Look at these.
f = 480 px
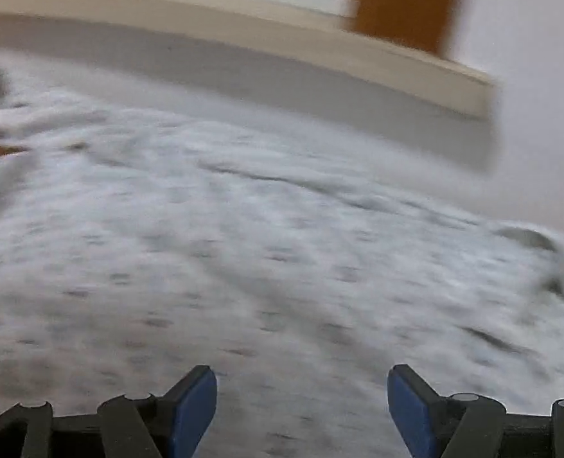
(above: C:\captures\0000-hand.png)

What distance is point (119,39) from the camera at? 15.4 inches
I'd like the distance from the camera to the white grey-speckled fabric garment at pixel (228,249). 8.7 inches
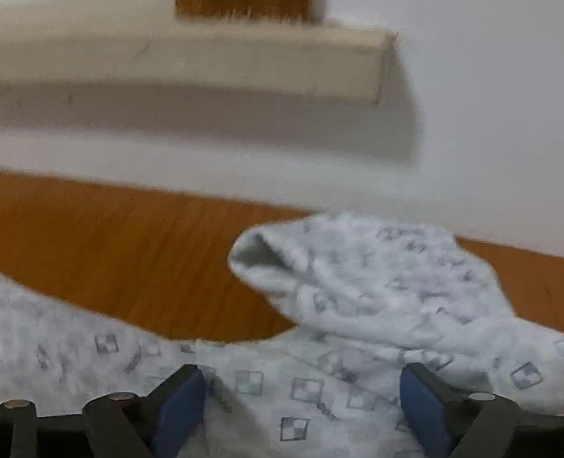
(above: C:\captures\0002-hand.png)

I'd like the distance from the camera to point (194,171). 11.4 inches
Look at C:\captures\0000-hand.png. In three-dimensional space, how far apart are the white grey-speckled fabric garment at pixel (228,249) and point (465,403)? 5.7 inches
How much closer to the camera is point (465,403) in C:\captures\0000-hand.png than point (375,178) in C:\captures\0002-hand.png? 6.7 inches
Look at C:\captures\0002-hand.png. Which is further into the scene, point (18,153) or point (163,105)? Point (18,153)
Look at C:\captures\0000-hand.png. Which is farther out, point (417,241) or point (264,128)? Point (264,128)
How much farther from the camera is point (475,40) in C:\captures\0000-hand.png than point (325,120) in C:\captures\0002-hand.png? 2.1 inches
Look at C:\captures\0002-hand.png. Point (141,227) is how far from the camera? 10.7 inches
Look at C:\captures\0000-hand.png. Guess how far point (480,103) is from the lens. 11.5 inches
